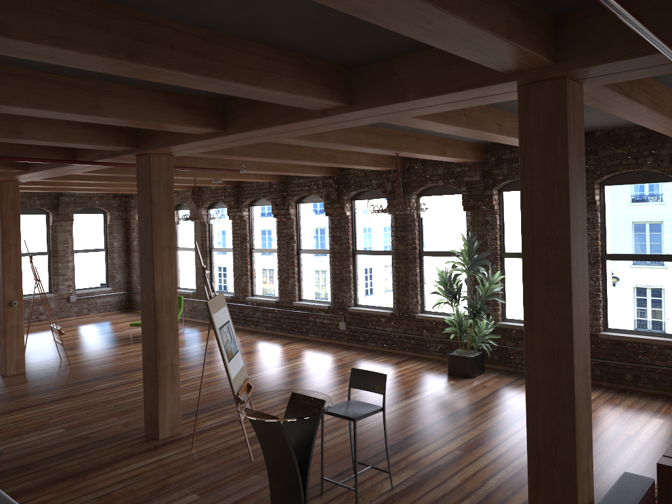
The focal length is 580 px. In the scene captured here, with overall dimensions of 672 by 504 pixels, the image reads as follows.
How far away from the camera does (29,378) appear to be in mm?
8975

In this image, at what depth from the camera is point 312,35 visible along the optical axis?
3389 mm

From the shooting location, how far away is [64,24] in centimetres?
264

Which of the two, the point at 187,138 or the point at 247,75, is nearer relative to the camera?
the point at 247,75

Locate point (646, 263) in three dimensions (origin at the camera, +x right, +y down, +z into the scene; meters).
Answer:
(4.03, 0.50, 7.55)

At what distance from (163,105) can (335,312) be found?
692 cm

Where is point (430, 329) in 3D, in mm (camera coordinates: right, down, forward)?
(1558, 1719, 9550)

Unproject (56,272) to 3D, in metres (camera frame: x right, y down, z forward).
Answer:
(-6.98, 1.17, 14.51)

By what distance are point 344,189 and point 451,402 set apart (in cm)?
465

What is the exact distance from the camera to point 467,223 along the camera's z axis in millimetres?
9113

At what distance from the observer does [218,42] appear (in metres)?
3.29

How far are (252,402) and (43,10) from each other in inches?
121

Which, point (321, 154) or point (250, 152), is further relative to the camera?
point (321, 154)

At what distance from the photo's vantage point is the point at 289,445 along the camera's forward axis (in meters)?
4.23

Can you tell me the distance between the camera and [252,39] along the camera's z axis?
11.3 ft

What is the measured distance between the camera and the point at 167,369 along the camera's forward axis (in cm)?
633

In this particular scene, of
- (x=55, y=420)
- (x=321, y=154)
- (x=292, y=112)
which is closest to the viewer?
(x=292, y=112)

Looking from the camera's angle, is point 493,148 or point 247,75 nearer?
point 247,75

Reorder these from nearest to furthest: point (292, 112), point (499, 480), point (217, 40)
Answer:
point (217, 40) < point (292, 112) < point (499, 480)

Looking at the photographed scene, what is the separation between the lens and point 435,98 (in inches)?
150

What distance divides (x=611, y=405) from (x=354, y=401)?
12.0 ft

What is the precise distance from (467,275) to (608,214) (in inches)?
80.7

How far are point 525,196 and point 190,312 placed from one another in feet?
38.7
